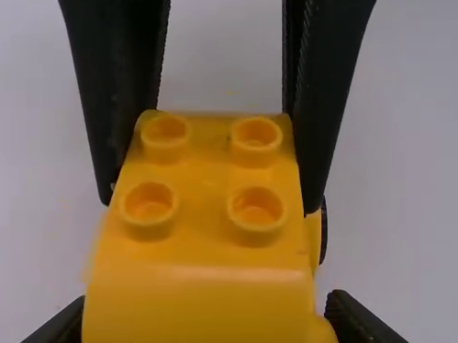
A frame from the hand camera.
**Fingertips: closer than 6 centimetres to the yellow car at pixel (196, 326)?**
yes

